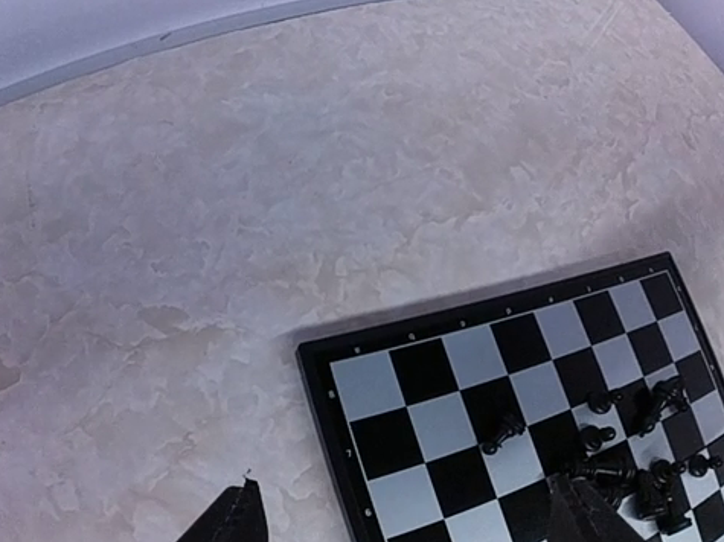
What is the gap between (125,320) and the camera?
0.926 ft

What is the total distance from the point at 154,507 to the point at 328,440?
9.8 centimetres

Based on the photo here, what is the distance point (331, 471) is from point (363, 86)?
27.0cm

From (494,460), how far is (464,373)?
0.051 metres

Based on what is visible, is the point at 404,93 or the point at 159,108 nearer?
the point at 159,108

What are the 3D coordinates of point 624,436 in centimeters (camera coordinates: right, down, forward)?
(15.8, 10.3, 29.1)

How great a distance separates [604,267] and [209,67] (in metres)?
0.322

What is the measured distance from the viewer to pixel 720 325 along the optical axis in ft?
1.189

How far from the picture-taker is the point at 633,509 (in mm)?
272

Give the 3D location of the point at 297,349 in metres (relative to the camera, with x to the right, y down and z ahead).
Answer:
(-0.034, 0.042, 0.284)

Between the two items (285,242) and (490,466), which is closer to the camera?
(490,466)

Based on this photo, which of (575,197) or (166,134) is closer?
(166,134)

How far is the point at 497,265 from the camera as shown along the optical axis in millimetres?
343

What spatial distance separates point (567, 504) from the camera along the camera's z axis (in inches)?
3.28

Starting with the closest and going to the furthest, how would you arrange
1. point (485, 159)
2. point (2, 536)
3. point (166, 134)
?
point (2, 536) < point (166, 134) < point (485, 159)

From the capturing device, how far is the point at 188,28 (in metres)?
0.401

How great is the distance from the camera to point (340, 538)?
0.257 m

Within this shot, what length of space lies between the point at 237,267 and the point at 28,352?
0.439 ft

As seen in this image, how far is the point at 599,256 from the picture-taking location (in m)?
0.364

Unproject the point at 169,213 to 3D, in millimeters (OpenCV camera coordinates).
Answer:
(-117, -34, 314)

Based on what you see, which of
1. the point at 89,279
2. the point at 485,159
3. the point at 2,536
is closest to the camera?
the point at 2,536

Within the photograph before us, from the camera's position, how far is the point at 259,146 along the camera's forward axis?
34.6cm

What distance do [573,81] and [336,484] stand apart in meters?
0.394
